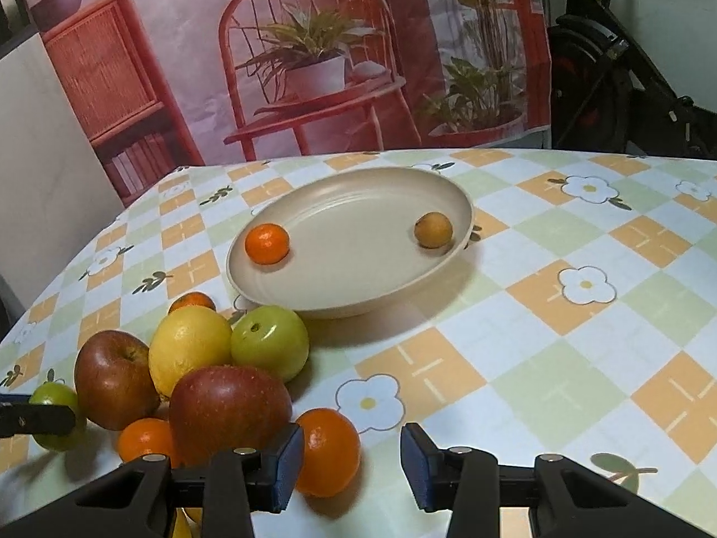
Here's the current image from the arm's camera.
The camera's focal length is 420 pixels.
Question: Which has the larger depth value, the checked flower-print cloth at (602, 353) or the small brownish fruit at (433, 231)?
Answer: the small brownish fruit

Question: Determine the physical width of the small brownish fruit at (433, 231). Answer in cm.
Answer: roughly 2.9 centimeters

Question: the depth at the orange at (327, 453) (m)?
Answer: roughly 0.177 meters

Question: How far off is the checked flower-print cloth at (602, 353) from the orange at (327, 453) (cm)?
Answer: roughly 16.2 centimeters

